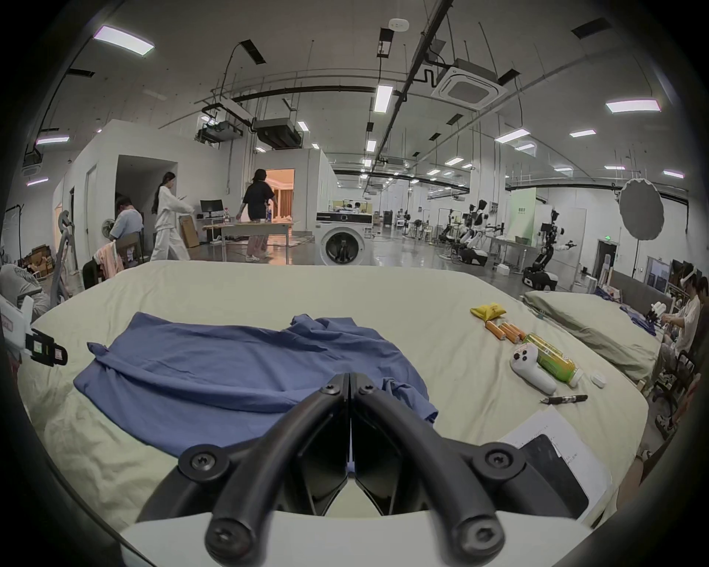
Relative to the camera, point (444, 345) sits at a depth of 423 mm.
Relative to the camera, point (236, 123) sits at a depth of 4506 mm.
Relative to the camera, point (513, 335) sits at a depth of 438 mm.
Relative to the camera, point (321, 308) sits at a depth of 570 mm.
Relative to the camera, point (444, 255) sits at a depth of 5249 mm.
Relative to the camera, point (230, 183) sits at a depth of 5450 mm.
